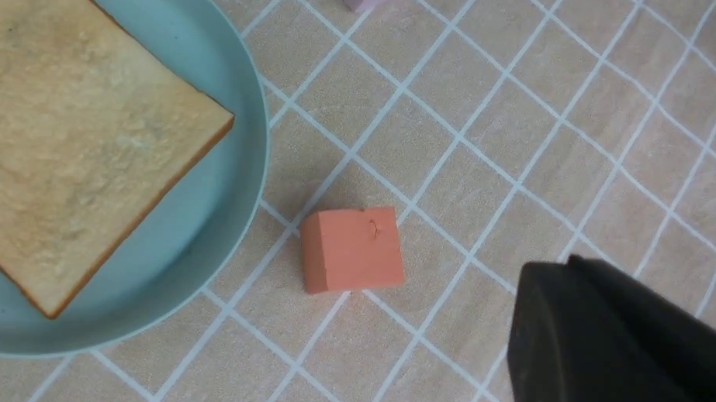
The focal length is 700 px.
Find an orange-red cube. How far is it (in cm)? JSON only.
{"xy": [351, 250], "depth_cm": 30.2}
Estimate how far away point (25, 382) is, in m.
0.29
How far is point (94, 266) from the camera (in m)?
0.29
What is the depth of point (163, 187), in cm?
30.7
